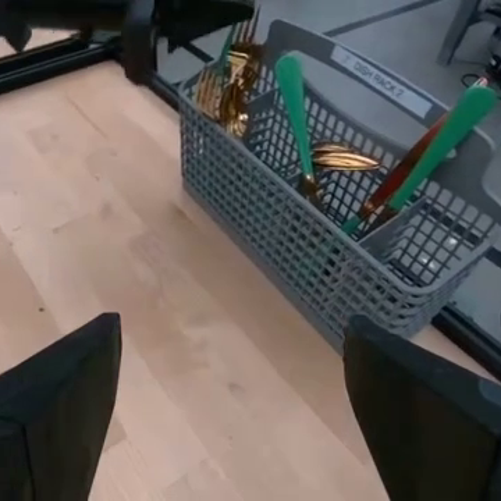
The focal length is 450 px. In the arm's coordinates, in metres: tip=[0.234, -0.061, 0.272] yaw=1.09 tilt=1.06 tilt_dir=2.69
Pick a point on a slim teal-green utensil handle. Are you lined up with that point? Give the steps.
Slim teal-green utensil handle: at (476, 102)
Where the gripper would land if lowered straight down: below the image
Offset right in the image ≈ 0.175 m
Offset up in the image ≈ 0.212 m
Image right, in the arm's axes = (cos(yaw), sin(yaw)) = (cos(1.09), sin(1.09)) = (0.462, 0.887)
Image up, in the arm's axes = (-sin(yaw), cos(yaw)) = (-0.887, 0.462)
Move = offset right × image right + offset up × image up = 0.175 × (0.462, 0.887) + 0.212 × (-0.887, 0.462) = (-0.107, 0.253) m
New position = tip + move = (0.234, -0.061) + (-0.107, 0.253) = (0.127, 0.192) m
Length of the move = √((-0.107)² + 0.253²) = 0.275 m
Lined up (within 0.02 m)? 0.275 ≥ 0.02, so no
